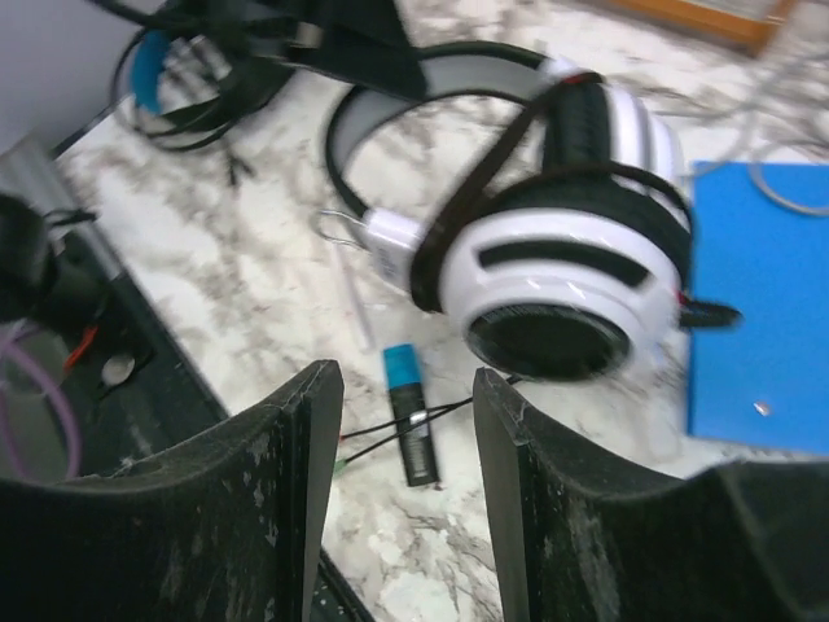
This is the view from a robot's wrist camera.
Q: The white headphones located at 560,272: which way does the blue board located at 760,255 have to move to get there, right or left?
A: left
Q: is a 98 millimeters opening between the fingers too small for the white headphones located at 560,272? Return a boolean.
A: true
Q: Is the blue board located at 760,255 farther from the camera or closer to it than the white headphones located at 560,272?
A: farther
